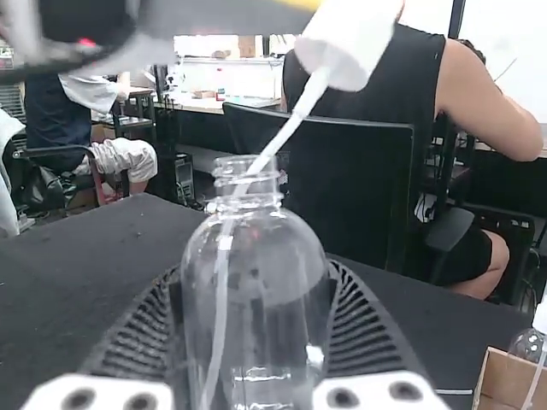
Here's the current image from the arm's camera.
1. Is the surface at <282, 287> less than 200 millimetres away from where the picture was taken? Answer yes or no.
yes
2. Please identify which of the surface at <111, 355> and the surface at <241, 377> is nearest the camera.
the surface at <111, 355>
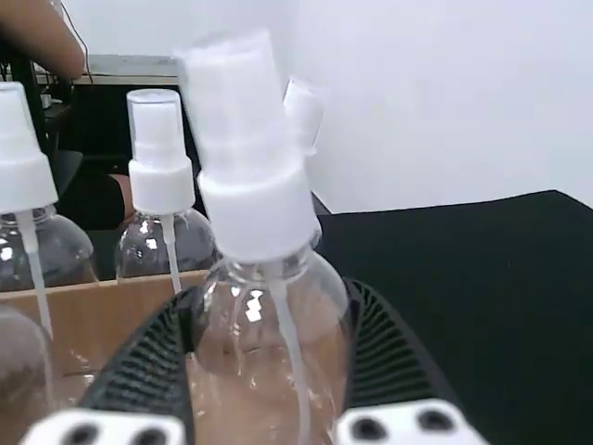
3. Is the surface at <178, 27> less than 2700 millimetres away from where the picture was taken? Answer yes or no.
yes
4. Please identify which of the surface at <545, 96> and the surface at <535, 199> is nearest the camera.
the surface at <535, 199>
